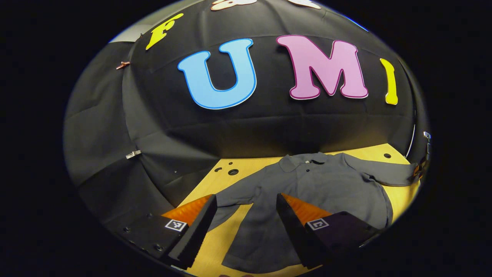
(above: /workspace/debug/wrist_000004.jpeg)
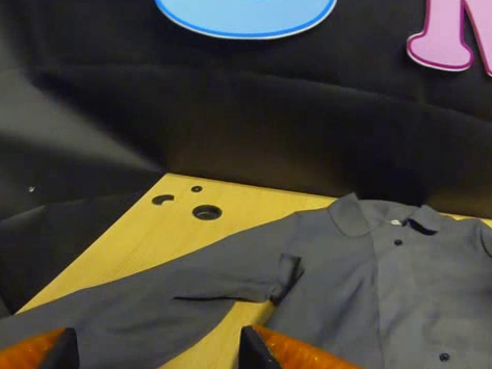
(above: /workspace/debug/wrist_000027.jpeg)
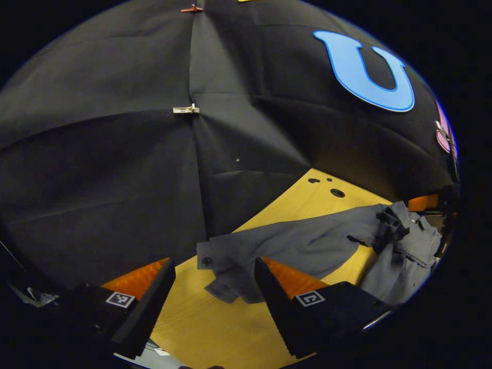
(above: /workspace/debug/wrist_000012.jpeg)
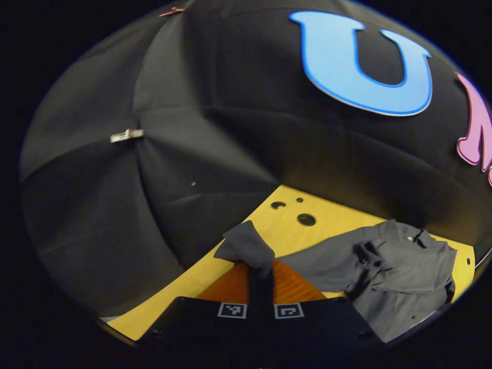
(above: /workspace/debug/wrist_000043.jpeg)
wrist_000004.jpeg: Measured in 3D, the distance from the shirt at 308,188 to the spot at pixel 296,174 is 3.9 inches.
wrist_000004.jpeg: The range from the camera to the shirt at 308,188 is 14.0 inches.
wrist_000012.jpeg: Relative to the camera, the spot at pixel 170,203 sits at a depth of 20.5 inches.
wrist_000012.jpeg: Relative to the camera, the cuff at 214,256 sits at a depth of 9.3 inches.
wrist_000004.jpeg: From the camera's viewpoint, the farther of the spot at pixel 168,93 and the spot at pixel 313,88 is the spot at pixel 168,93.
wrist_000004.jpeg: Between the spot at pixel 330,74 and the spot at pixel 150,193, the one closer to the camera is the spot at pixel 330,74.
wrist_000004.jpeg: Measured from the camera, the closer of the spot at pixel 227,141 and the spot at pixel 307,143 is the spot at pixel 307,143.
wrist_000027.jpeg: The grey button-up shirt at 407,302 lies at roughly 15.5 inches from the camera.
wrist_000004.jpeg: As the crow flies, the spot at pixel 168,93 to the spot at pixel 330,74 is 27.9 inches.
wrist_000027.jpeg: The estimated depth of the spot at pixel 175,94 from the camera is 21.7 inches.
